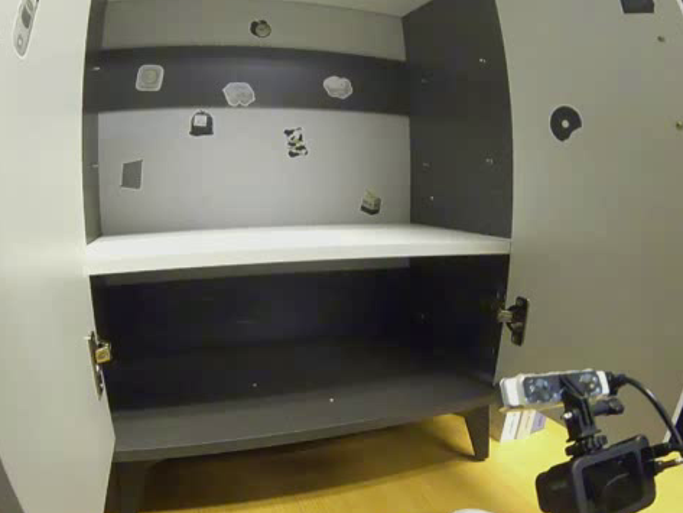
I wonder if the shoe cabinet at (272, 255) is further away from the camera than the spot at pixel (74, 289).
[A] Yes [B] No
[A]
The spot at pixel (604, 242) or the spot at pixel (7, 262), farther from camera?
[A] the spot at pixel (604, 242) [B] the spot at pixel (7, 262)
[A]
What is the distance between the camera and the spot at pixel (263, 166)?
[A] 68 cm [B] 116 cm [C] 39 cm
[A]
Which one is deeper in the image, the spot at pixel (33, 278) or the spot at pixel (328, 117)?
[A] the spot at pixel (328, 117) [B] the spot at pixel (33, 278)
[A]
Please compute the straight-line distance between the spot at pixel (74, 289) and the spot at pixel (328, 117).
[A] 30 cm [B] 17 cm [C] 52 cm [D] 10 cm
[C]
